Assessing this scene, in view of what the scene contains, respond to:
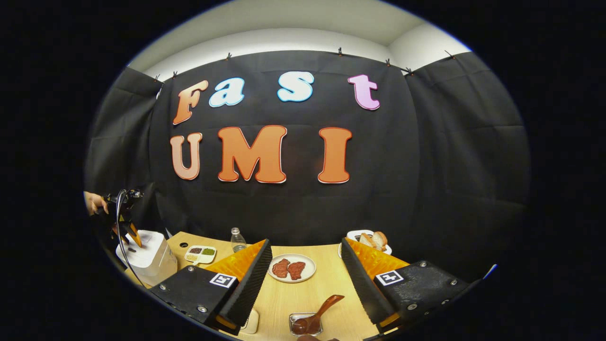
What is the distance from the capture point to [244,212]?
0.741 m

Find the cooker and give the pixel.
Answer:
[149,258]

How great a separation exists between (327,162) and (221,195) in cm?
59.1

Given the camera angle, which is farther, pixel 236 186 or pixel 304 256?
pixel 236 186

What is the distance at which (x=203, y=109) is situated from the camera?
0.666m

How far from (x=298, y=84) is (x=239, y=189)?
701mm

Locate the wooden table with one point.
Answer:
[293, 296]

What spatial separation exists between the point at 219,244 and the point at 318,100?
1.029m

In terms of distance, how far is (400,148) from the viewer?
74.0cm

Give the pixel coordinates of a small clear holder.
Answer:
(305, 327)

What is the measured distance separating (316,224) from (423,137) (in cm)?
88.2

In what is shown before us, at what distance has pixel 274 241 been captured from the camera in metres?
0.761

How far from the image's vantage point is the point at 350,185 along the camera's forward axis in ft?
2.421

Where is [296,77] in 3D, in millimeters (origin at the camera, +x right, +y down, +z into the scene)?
(-41, -596, 673)

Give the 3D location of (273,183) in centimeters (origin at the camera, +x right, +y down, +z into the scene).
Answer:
(-14.6, 5.3, 72.3)

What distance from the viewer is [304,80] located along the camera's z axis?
679 millimetres

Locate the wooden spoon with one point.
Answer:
(319, 313)

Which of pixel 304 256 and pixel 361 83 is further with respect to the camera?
pixel 361 83

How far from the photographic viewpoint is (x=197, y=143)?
69.2cm

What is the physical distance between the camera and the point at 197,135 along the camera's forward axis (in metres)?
0.685
